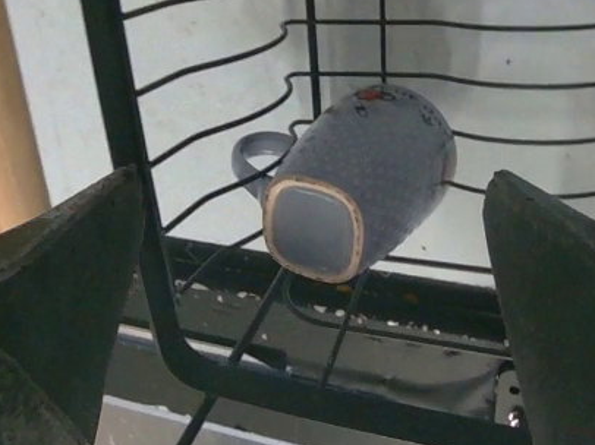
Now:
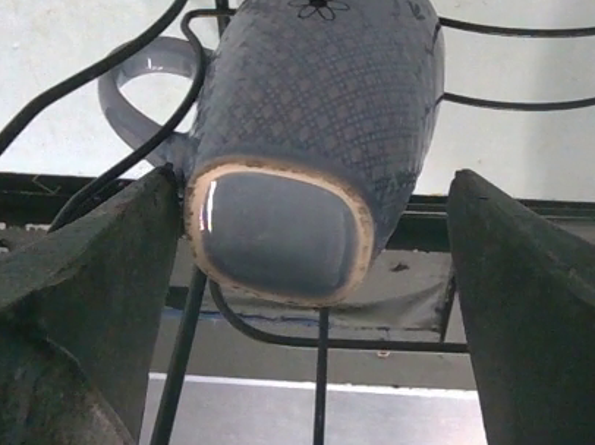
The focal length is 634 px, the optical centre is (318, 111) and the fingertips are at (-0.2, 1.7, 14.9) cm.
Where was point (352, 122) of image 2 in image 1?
[369, 176]
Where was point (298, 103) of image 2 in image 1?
[336, 161]
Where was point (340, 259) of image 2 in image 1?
[348, 248]
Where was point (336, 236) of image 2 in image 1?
[346, 233]
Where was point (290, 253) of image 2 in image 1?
[320, 242]
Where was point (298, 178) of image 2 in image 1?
[327, 192]
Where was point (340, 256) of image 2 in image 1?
[348, 246]
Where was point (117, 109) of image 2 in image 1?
[242, 168]
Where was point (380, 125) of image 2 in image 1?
[387, 182]
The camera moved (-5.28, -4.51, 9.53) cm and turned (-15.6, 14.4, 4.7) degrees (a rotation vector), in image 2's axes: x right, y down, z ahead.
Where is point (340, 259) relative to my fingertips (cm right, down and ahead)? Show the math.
Match in image 1: (348, 248)
Lens distortion: small
Without the rotation = (348, 248) rotated by (15.6, -14.4, -4.7) degrees = (191, 77)
Parallax in y = 77 − 259 = -182 px
Pixels from centre = 77 − 111 = -34 px
Depth = (focal length × move down − pixels from centre × move ahead) ÷ parallax = (634 × (-4.51) − (-34) × 9.53) ÷ (-182) = (-2859.34 − (-324.02)) ÷ (-182) = -2535.32 ÷ (-182) = 13.9 cm
Right of the camera = (x − centre x) × depth ÷ focal length = (340 − 318) × 13.9 ÷ 634 = 0.5 cm
Down from the camera = (y − centre y) × depth ÷ focal length = (259 − 111) × 13.9 ÷ 634 = 3.2 cm
From the fingertips = (right, down, depth) − fingertips = (0.5, 3.2, 13.9) − (-0.2, 1.7, 14.9) = (0.7, 1.5, -1.0) cm
Is that point where the fingertips would close? yes
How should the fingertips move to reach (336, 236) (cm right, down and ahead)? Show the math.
Match in image 1: (346, 233)
Lens distortion: small
Without the rotation = (346, 233) rotated by (15.6, -14.4, -4.7) degrees = (188, 63)
Parallax in y = 63 − 236 = -173 px
Pixels from centre = 63 − 111 = -48 px
Depth = (focal length × move down − pixels from centre × move ahead) ÷ parallax = (634 × (-4.51) − (-48) × 9.53) ÷ (-173) = (-2859.34 − (-457.44)) ÷ (-173) = -2401.9 ÷ (-173) = 13.9 cm
Right of the camera = (x − centre x) × depth ÷ focal length = (336 − 318) × 13.9 ÷ 634 = 0.4 cm
Down from the camera = (y − centre y) × depth ÷ focal length = (236 − 111) × 13.9 ÷ 634 = 2.7 cm
From the fingertips = (right, down, depth) − fingertips = (0.4, 2.7, 13.9) − (-0.2, 1.7, 14.9) = (0.6, 1.0, -1.0) cm
Is that point where the fingertips would close? yes
